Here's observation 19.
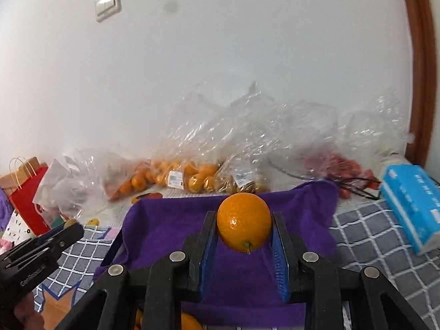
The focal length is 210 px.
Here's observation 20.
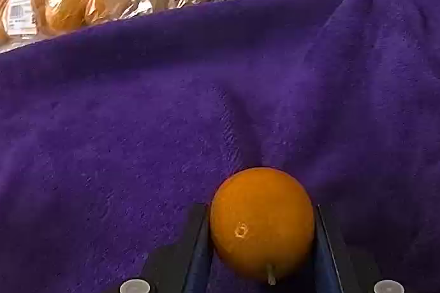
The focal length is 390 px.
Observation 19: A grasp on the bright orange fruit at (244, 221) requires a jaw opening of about 2.9 centimetres.
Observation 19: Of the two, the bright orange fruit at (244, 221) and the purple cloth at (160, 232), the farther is the purple cloth.
